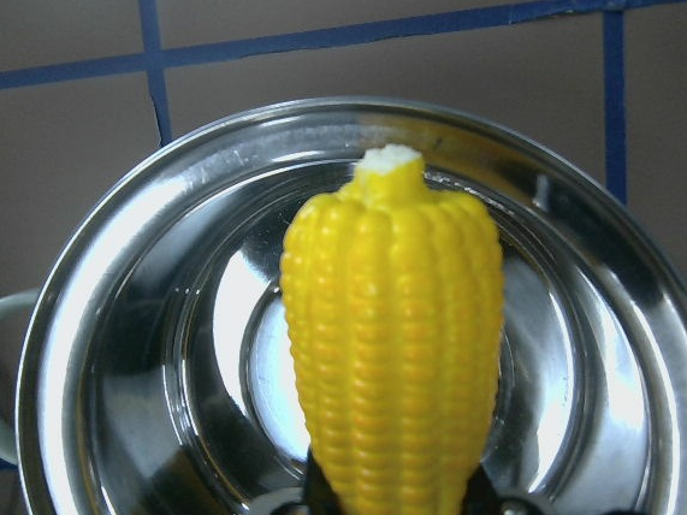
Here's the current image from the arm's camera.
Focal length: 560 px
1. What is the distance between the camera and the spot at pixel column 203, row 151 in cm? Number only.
18.6
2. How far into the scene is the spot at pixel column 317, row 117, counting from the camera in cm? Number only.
17.7
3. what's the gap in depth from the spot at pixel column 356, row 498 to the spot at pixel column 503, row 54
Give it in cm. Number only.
15.3
